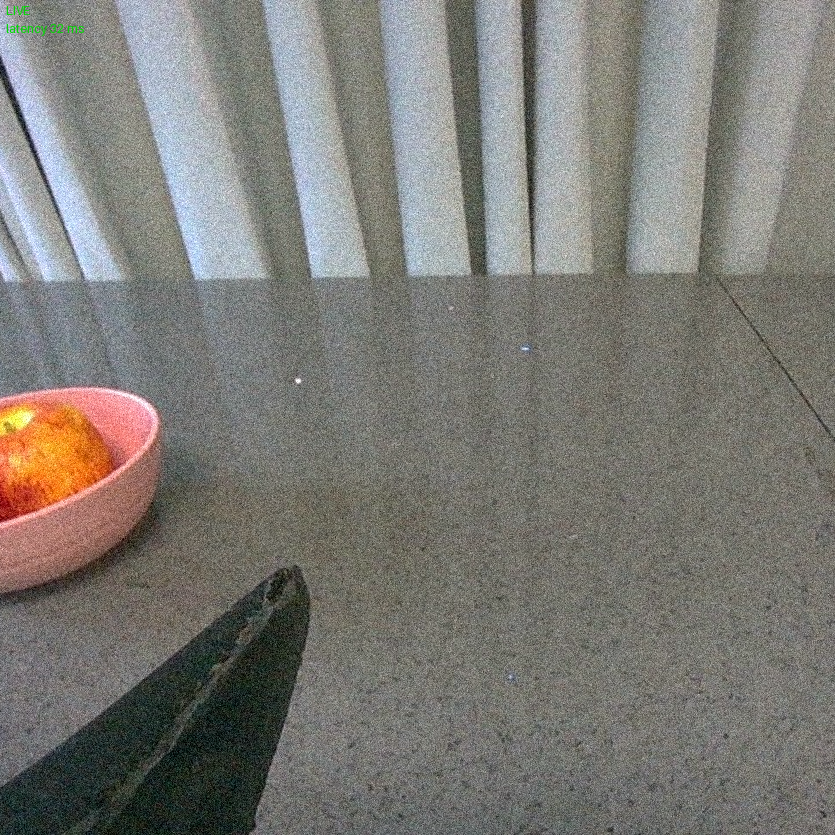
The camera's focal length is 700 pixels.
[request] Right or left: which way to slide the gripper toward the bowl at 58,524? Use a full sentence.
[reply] In this image, the bowl at 58,524 sits on the gripper's left.
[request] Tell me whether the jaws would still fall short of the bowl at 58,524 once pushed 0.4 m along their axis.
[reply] no
